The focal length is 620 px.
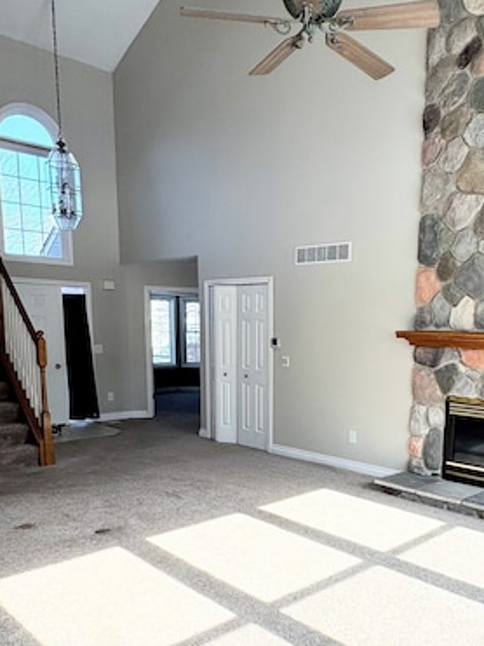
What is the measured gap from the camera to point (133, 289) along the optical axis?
33.1 feet

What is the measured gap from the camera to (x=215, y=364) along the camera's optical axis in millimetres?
8057

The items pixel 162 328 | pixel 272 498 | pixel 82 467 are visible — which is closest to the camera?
pixel 272 498

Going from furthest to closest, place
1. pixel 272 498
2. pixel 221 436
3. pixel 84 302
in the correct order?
1. pixel 84 302
2. pixel 221 436
3. pixel 272 498

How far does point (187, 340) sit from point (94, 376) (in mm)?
4012

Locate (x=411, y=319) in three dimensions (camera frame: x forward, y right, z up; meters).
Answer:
(5.79, 1.63, -0.01)

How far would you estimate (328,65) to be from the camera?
664cm

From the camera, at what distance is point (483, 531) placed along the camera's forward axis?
14.1ft

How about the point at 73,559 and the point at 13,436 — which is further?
the point at 13,436

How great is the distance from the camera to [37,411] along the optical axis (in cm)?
768

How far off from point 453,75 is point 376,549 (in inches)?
160

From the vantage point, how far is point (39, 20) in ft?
29.2

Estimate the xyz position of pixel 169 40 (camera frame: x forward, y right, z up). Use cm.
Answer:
(886, -82, 346)

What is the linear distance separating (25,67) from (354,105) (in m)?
4.91

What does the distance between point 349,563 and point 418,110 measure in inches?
162

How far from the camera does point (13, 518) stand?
16.4 ft

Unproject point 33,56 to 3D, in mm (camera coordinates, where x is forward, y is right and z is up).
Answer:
(9309, -2618, 3328)

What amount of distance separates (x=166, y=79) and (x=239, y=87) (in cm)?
155

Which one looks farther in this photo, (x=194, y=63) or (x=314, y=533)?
(x=194, y=63)

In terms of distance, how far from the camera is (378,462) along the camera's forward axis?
6.03 metres

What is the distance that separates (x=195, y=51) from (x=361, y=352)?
14.7 feet

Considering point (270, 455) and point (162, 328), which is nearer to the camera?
point (270, 455)

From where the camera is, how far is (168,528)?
4.57m
